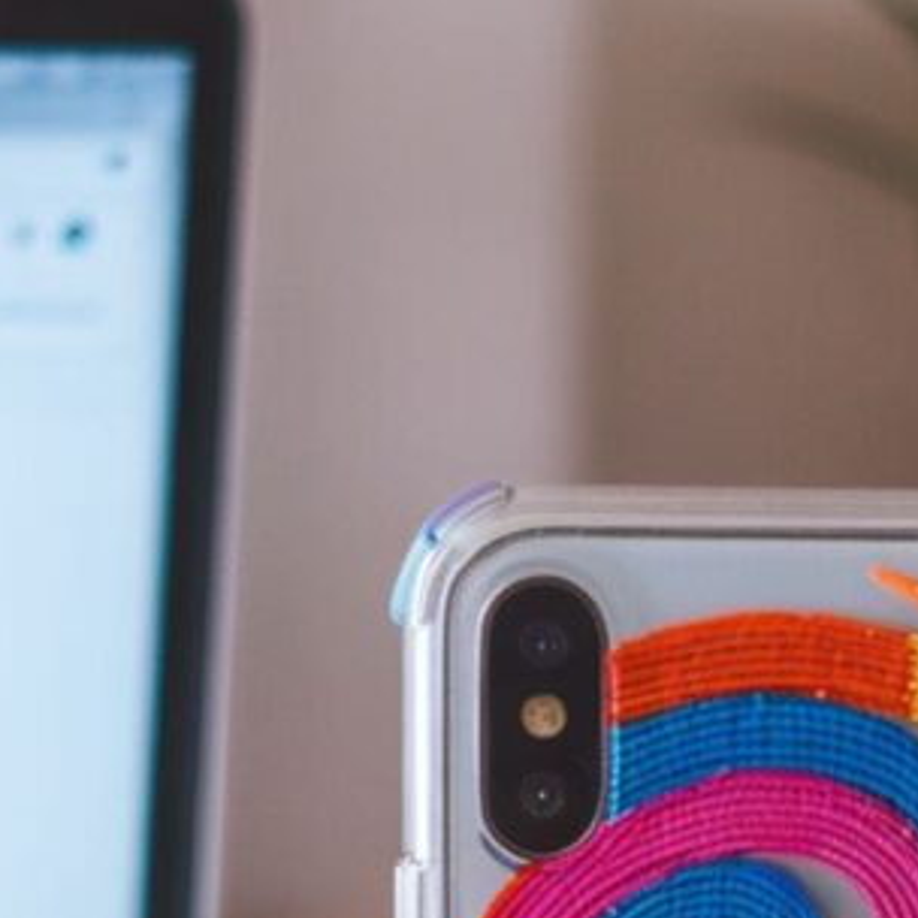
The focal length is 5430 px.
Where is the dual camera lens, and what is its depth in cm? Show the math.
Position in the image: (542, 717)
Opposite edges: (539, 859), (545, 578)
Size in the image = sqrt((545 - 539)^2 + (859 - 578)^2) = 281 px
True size: about 2.6 cm
Depth = focal length * true size / size in the image = 5430 * 2.6 / 281 = 50.2 cm
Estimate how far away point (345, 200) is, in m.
0.812
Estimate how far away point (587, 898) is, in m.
0.512
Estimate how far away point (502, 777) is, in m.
0.511
